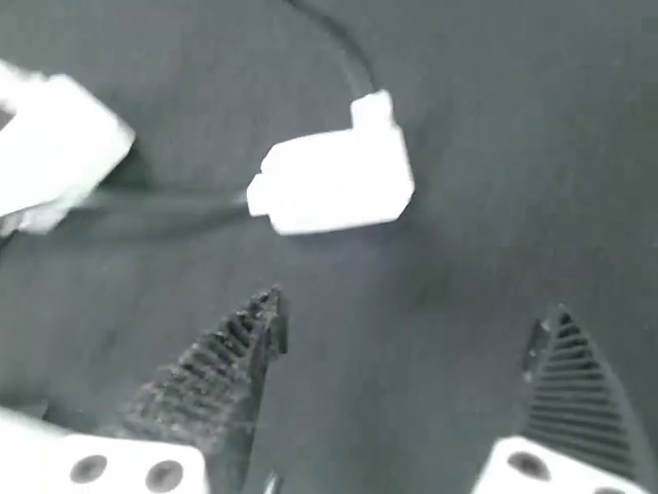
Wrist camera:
Taking depth into account, the surface at (x=608, y=436) and the outlet socket located at (x=334, y=178) are 10.8 cm apart.
The estimated distance from the surface at (x=323, y=300) to the surface at (x=59, y=321) is 10.0 cm.
In camera coordinates, the outlet socket located at (x=334, y=178) has a depth of 16.1 cm.
The estimated distance from the surface at (x=362, y=199) to the surface at (x=309, y=458) is 10.0 cm.
Seen from the camera, the surface at (x=309, y=458) lies at a depth of 17.8 cm.
The camera's distance to the surface at (x=59, y=321) comes out to 17.7 cm.
The 3D distance between the surface at (x=484, y=270) and the surface at (x=306, y=107) comes to 9.4 cm.
